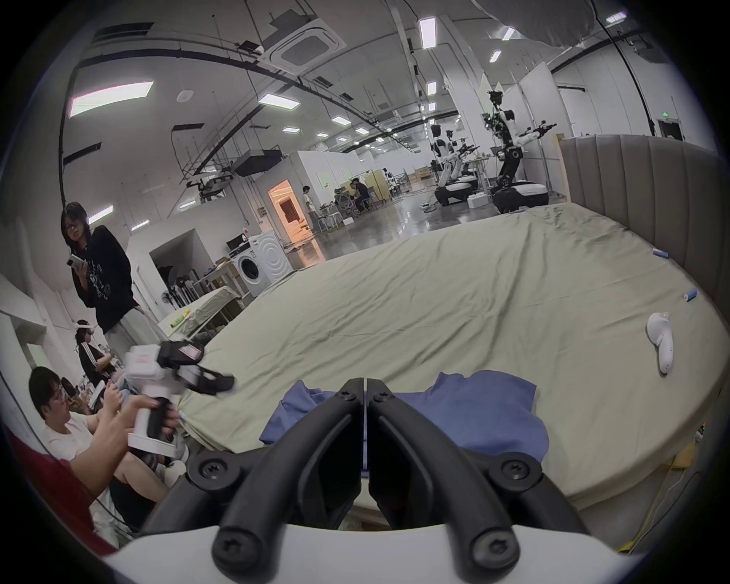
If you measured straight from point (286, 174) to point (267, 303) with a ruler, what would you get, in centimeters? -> Roughly 729.4 cm
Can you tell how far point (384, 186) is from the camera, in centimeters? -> Roughly 684.5 cm
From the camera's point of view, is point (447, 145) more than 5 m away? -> No
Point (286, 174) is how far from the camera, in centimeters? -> Roughly 661.5 cm
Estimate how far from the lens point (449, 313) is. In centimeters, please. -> Roughly 47.1 cm
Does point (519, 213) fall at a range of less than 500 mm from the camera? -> No
